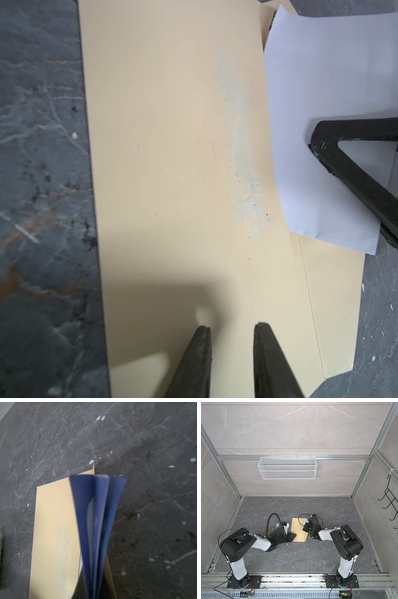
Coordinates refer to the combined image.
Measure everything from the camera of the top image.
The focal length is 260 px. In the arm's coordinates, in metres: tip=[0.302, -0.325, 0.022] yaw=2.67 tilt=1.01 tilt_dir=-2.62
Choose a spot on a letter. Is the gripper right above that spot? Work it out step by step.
Letter: at (333, 99)
Going straight down, the gripper lands at: (214, 341)
Offset right in the picture ≈ 0.059 m
Offset up in the picture ≈ 0.116 m
Picture right, in the arm's axes = (cos(yaw), sin(yaw)) = (cos(2.67), sin(2.67)) = (-0.891, 0.454)
Picture up, in the arm's axes = (-sin(yaw), cos(yaw)) = (-0.454, -0.891)
Move = offset right * picture right + offset up * picture up = 0.059 * (-0.891, 0.454) + 0.116 * (-0.454, -0.891) = (-0.105, -0.077) m
New position = tip + move = (0.302, -0.325) + (-0.105, -0.077) = (0.197, -0.402) m
Distance to move = sqrt((-0.105)^2 + (-0.077)^2) = 0.130 m
Lined up (within 0.02 m)? 0.130 >= 0.02, so no
